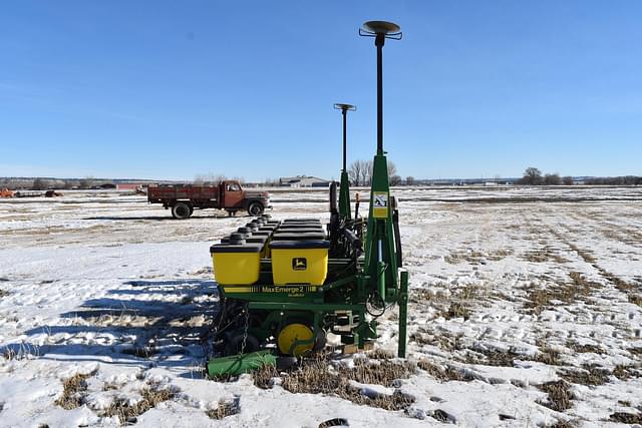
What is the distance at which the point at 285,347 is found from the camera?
4.15 meters

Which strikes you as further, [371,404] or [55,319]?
[55,319]

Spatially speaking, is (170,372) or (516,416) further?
(170,372)

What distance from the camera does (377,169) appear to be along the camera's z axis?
4.09m

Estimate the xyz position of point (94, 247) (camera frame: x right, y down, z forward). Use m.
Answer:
(-6.47, 0.95, 12.20)

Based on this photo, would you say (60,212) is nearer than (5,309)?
No

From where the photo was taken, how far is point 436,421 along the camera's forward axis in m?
3.10

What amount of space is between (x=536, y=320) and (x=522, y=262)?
428 cm

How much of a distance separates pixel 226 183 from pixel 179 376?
19.7 meters

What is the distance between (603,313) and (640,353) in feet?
4.83

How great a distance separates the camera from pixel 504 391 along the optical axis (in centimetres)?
358

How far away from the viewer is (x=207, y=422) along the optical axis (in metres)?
3.07

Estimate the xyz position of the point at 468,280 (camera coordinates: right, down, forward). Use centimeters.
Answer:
(270, 121, 779)

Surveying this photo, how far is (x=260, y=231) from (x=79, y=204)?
35.6 meters

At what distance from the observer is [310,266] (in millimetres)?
4109

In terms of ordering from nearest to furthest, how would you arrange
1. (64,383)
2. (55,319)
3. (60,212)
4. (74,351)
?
1. (64,383)
2. (74,351)
3. (55,319)
4. (60,212)

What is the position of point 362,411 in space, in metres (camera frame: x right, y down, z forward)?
(0.31, 1.49, 3.21)

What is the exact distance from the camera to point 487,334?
5.02 meters

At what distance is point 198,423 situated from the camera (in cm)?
306

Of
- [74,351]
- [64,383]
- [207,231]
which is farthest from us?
[207,231]

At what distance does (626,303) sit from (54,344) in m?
7.54

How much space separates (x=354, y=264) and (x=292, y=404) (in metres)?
1.59

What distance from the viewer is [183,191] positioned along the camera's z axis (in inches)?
887
